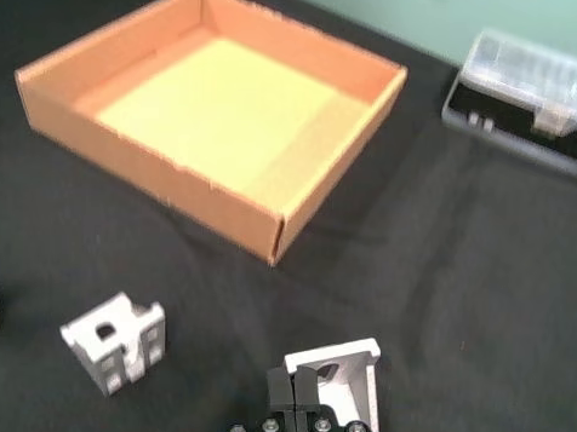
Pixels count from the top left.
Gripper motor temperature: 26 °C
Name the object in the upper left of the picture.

It is a shallow, open cardboard box.

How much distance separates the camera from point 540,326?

294 mm, roughly.

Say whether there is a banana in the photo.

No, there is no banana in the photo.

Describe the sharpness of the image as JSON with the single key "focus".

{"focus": "slightly blurry"}

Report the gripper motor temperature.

The gripper motor temperature is 26 °C.

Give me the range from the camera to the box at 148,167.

The camera is 282 mm from the box at 148,167.

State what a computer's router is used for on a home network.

A router directs data between the devices on a home network and the internet.

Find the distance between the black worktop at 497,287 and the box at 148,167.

Somewhere around 228 mm.

